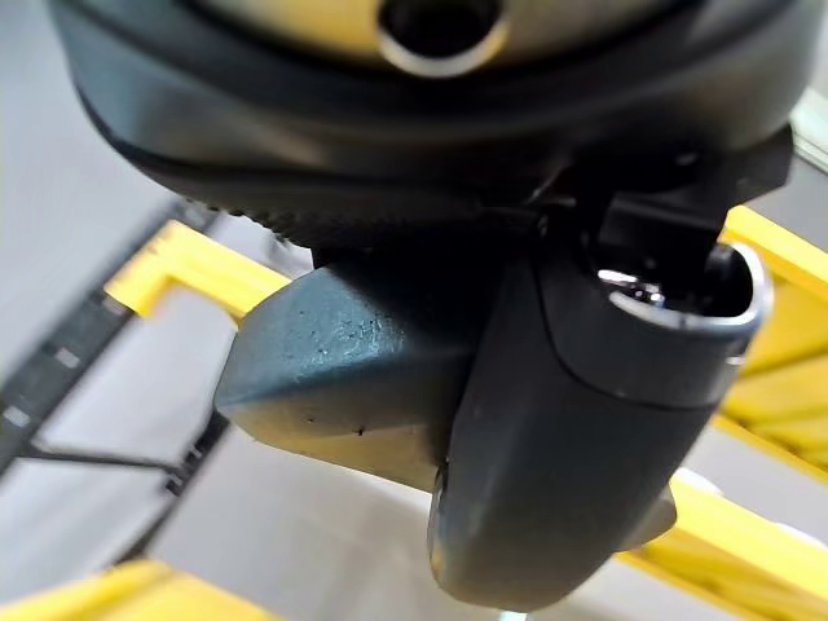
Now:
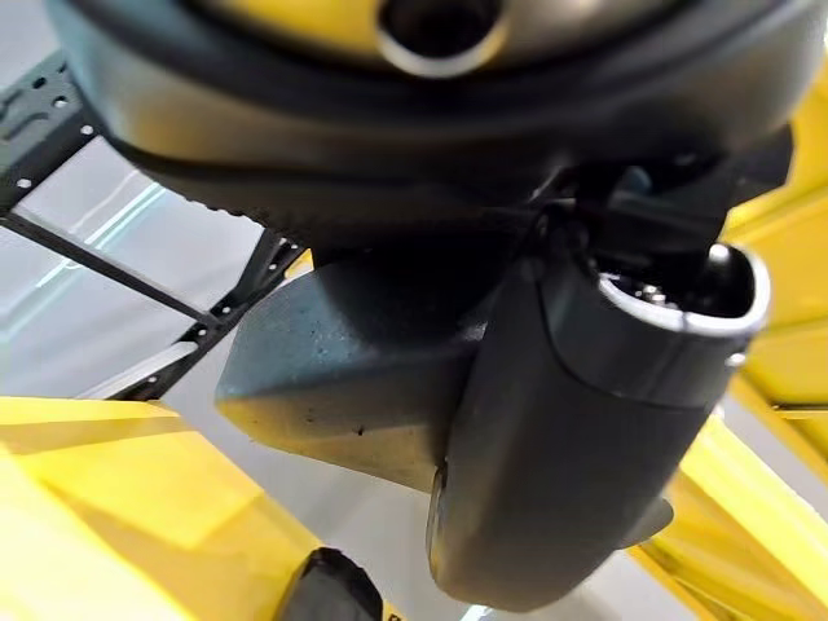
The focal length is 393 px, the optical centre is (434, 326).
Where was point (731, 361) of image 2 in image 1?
on the gripper
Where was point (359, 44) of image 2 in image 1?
on the gripper
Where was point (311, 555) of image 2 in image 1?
out of view
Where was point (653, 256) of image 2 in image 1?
on the gripper
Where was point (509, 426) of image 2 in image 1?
on the gripper
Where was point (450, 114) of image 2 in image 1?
on the gripper
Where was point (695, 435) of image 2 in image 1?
on the gripper
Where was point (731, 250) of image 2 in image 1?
on the gripper
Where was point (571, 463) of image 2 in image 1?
on the gripper
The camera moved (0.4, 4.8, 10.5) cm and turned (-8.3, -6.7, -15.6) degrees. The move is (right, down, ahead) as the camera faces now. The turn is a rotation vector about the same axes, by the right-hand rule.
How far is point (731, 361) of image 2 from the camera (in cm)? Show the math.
In image 1: it moves with the camera, so can't triangulate
Depth ≈ 5.4 cm
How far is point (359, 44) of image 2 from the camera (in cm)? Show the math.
In image 1: it moves with the camera, so can't triangulate
Depth ≈ 4.2 cm
